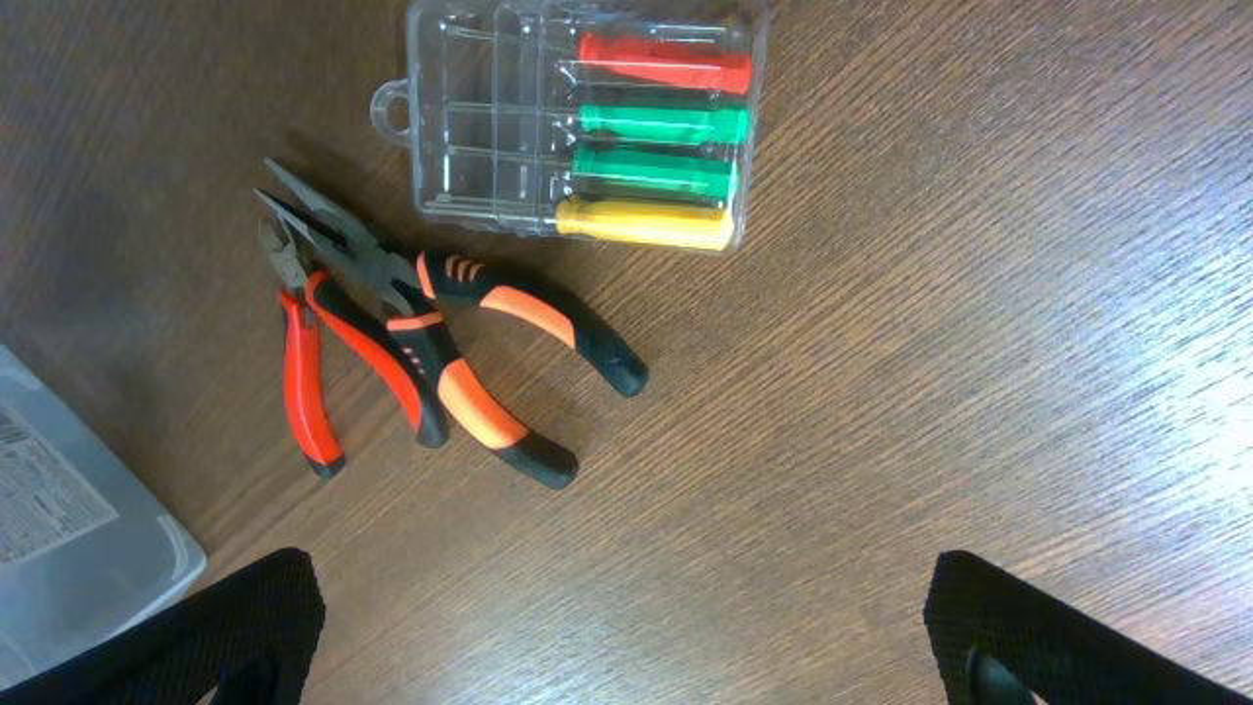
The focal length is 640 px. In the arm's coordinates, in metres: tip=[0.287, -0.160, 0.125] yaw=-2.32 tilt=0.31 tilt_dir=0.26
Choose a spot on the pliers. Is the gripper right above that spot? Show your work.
Pliers: pixel (423, 281)
Where the gripper would land: (724, 351)
Offset right in the image ≈ -0.107 m
Offset up in the image ≈ 0.023 m
Image right, in the arm's axes = (cos(yaw), sin(yaw)) = (cos(-2.32), sin(-2.32)) = (-0.681, -0.732)
Image up, in the arm's axes = (-sin(yaw), cos(yaw)) = (0.732, -0.681)
Move = offset right · image right + offset up · image up = -0.107 · (-0.681, -0.732) + 0.023 · (0.732, -0.681) = (0.090, 0.063) m
New position = tip + move = (0.287, -0.160) + (0.090, 0.063) = (0.377, -0.097) m
Distance to move = √(0.090² + 0.063²) = 0.110 m
Lined up (within 0.02 m)? 0.110 ≥ 0.02, so no
